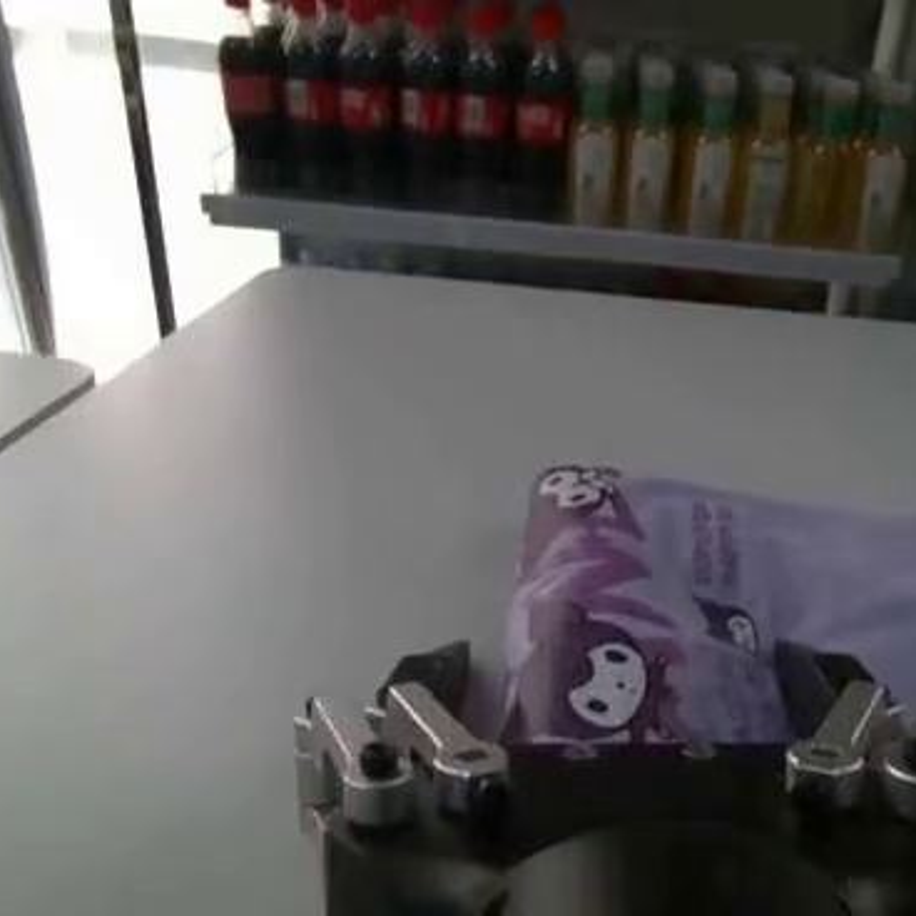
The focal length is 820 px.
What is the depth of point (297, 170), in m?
1.041
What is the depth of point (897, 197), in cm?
102.3
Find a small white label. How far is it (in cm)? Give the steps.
Location: (713, 158)
Edges: (702, 236), (714, 142)
Apparent size = √((714 - 702)² + (236 - 142)²) = 95 px
Physical size ≈ 11.2 cm
Distance = focal length × physical size / apparent size = 820 × 11.2 / 95 = 96.7 cm
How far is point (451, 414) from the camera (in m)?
0.375
